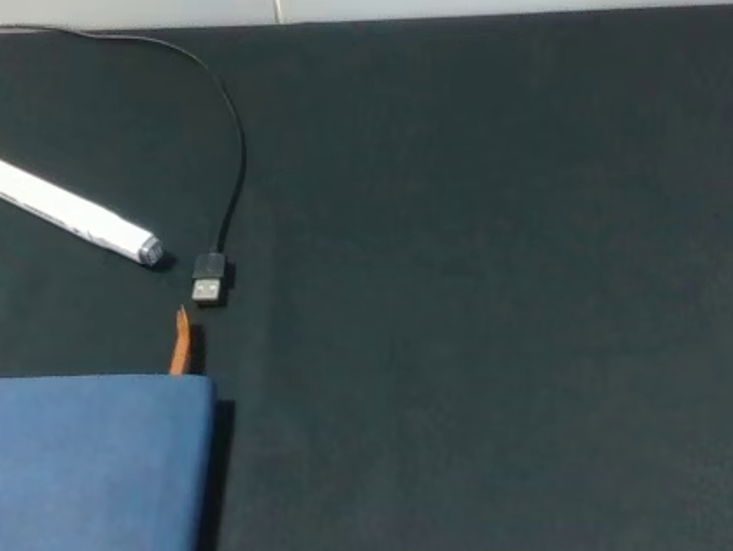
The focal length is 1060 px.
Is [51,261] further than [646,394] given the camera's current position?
Yes

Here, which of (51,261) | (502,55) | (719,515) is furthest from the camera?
(502,55)

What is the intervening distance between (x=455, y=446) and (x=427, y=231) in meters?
0.128

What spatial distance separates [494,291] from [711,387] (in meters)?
0.105

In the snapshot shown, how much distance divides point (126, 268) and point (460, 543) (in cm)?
22.0

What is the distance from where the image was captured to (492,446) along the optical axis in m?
0.441

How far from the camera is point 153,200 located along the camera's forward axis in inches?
21.98

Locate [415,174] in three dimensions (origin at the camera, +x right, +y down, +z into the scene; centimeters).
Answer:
(2.6, -5.3, 56.0)

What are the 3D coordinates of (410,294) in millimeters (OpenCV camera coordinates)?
(21, 9, 502)

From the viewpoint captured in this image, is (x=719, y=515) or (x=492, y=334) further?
(x=492, y=334)

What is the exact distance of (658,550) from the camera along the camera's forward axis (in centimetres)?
40.6

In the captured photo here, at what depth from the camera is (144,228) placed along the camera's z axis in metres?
0.545

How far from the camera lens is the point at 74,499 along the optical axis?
0.411 metres

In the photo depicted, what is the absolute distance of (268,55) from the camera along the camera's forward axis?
64.3 cm

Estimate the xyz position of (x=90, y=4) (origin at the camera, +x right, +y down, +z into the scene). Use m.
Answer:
(-0.170, -0.167, 0.662)

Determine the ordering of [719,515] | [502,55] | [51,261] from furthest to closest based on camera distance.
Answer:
[502,55] > [51,261] > [719,515]

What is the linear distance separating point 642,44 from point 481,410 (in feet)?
0.916

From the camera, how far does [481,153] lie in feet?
1.866

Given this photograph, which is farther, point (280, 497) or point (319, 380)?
point (319, 380)

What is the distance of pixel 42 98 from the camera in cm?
62.5

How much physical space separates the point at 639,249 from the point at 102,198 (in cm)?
27.5

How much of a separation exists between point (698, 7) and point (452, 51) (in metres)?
0.150

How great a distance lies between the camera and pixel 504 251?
51.8cm
